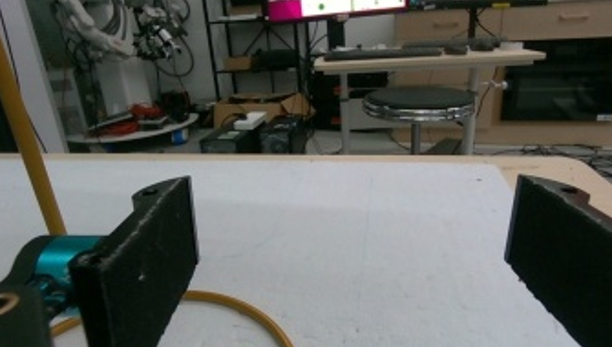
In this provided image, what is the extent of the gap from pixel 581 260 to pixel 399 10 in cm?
178.8

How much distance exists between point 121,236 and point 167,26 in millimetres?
3424

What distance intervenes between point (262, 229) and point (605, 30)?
8.706 ft

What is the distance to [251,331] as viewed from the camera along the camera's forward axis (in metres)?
0.21

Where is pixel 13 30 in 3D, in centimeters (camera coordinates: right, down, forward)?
(-162.0, -79.5, 221.7)

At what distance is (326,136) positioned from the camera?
2795 mm

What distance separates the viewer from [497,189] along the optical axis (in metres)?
0.36

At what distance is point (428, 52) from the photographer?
148.8 centimetres

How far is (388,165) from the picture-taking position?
43.7 centimetres

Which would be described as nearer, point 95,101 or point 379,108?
point 379,108

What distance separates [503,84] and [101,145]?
8.966ft

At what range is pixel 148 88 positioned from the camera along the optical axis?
333.4 cm

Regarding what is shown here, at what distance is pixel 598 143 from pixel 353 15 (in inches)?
70.99

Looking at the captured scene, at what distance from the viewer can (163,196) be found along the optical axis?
0.277 feet

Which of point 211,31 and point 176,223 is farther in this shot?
point 211,31

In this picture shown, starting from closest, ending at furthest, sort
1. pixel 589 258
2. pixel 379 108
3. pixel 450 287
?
pixel 589 258
pixel 450 287
pixel 379 108

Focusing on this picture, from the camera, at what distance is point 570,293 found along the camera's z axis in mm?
78

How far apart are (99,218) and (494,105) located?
101.34 inches

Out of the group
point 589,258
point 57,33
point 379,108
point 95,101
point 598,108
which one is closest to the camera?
point 589,258

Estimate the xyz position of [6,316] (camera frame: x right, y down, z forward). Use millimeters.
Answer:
(-40, 19, 53)

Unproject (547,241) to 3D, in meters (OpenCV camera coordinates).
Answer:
(0.052, 0.015, 0.085)

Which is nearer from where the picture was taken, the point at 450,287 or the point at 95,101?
the point at 450,287

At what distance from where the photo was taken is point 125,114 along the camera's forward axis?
308.5 cm
